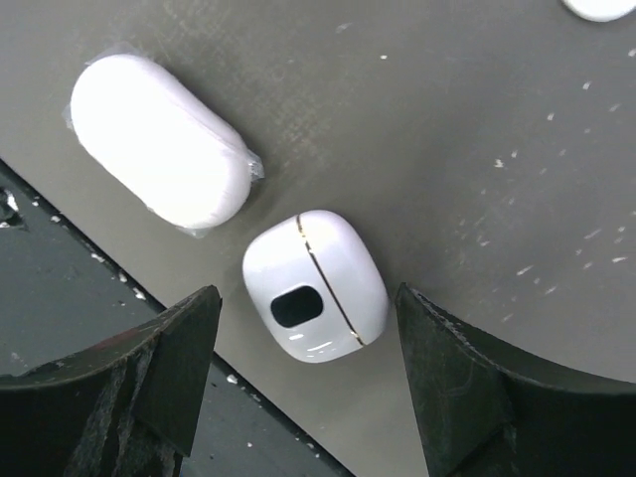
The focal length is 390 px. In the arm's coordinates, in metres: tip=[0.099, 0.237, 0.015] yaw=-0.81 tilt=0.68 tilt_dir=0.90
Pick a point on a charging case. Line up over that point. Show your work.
Charging case: pixel (316, 301)
Going straight down, the gripper lands at: (308, 294)
Gap right in the picture ≈ 0.004 m
Gap up in the picture ≈ 0.003 m
Picture right, in the arm's axes = (cos(yaw), sin(yaw)) = (cos(-0.81), sin(-0.81)) = (0.689, -0.724)
Picture up, in the arm's axes = (-sin(yaw), cos(yaw)) = (0.724, 0.689)
Move = gap right × picture right + gap up × picture up = 0.004 × (0.689, -0.724) + 0.003 × (0.724, 0.689) = (0.005, -0.001) m
New position = tip + move = (0.099, 0.237) + (0.005, -0.001) = (0.104, 0.236) m
Length of the move = √(0.005² + (-0.001)²) = 0.005 m
Lined up already (within 0.02 m)? 0.005 < 0.02, so yes
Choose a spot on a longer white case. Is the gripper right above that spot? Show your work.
Longer white case: pixel (160, 139)
Going straight down, the gripper lands at: (308, 294)
Gap right in the picture ≈ -0.047 m
Gap up in the picture ≈ 0.056 m
Picture right, in the arm's axes = (cos(yaw), sin(yaw)) = (cos(-0.81), sin(-0.81)) = (0.689, -0.724)
Picture up, in the arm's axes = (-sin(yaw), cos(yaw)) = (0.724, 0.689)
Move = gap right × picture right + gap up × picture up = -0.047 × (0.689, -0.724) + 0.056 × (0.724, 0.689) = (0.008, 0.073) m
New position = tip + move = (0.099, 0.237) + (0.008, 0.073) = (0.107, 0.310) m
Length of the move = √(0.008² + 0.073²) = 0.073 m
Lined up (within 0.02 m)? 0.073 ≥ 0.02, so no
